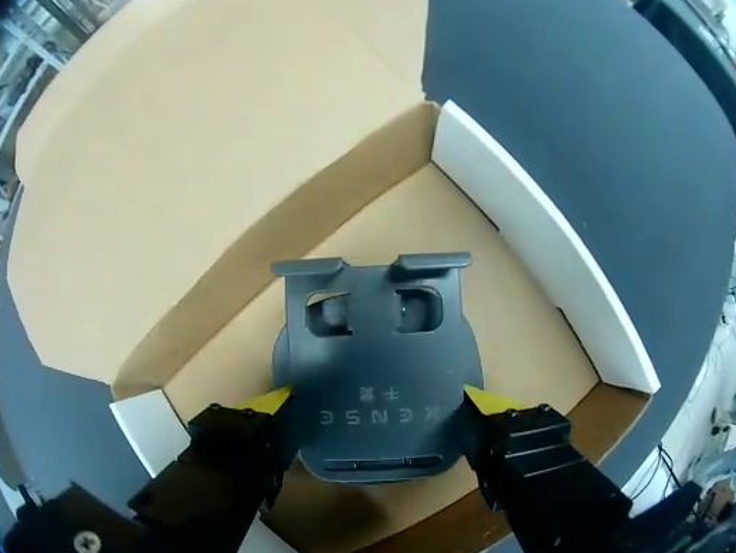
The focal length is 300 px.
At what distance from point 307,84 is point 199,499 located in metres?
0.13

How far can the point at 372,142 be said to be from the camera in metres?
0.10

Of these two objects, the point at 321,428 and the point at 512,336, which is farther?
the point at 512,336

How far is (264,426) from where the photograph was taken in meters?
0.08

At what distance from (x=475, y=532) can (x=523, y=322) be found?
0.318 ft

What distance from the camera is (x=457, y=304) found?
0.336 feet

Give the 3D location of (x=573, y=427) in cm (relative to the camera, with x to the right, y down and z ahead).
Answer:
(9.3, 6.8, 9.8)

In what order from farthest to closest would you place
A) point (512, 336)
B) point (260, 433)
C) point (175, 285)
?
point (512, 336)
point (175, 285)
point (260, 433)

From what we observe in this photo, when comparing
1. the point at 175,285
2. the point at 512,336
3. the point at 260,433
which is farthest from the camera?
the point at 512,336

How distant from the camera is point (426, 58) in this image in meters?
0.14

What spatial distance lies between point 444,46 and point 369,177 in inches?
4.79

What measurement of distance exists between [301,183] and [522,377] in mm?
124

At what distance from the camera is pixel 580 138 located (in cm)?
13.1

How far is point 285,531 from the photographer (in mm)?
117

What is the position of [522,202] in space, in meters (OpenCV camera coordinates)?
(0.058, -0.029, 0.099)

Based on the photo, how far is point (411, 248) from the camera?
0.13m

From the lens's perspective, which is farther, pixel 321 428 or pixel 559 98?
pixel 559 98

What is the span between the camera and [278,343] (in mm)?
115

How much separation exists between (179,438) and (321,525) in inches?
3.46

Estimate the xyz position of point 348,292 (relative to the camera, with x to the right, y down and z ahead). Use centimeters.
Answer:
(-0.7, 0.6, 10.4)

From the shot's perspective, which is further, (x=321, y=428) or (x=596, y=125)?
(x=596, y=125)

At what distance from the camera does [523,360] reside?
11.9 cm

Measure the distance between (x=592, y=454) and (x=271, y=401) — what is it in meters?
0.12
